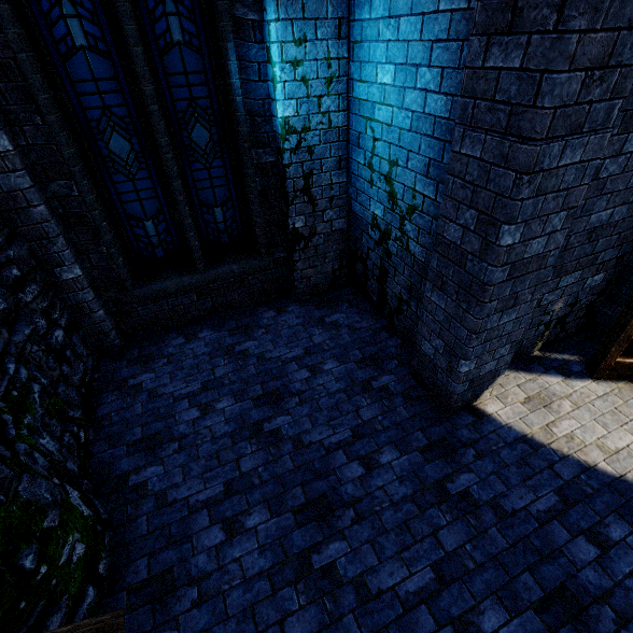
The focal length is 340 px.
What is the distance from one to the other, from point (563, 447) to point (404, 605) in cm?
241

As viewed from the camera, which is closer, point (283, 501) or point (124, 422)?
point (283, 501)

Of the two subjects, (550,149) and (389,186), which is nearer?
(550,149)

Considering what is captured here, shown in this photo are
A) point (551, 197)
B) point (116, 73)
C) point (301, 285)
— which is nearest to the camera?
point (551, 197)

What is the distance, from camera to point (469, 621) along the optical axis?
2.69m

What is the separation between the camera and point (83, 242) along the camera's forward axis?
14.8 feet

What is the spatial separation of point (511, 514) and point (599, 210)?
3.16 meters

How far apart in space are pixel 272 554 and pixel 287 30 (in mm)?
5392

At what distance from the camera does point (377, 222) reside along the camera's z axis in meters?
4.93

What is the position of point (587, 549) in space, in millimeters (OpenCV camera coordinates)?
(2402, 2065, 3021)

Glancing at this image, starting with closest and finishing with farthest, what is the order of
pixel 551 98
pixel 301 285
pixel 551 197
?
pixel 551 98 < pixel 551 197 < pixel 301 285

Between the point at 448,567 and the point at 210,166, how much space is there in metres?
5.42

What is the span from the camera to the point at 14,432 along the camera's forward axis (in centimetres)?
286

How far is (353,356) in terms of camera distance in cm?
498

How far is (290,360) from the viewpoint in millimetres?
4990

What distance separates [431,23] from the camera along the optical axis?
3.10m

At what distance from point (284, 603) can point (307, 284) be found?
169 inches

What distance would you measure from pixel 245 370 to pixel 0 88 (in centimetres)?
395

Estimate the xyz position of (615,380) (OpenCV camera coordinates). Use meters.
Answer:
(3.89, 0.83, 4.42)

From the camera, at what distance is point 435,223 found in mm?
3807

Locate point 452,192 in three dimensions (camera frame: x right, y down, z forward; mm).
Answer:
(1210, -1102, 3039)

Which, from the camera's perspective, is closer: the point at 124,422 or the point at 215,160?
the point at 124,422

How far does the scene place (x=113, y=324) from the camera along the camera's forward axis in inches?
204
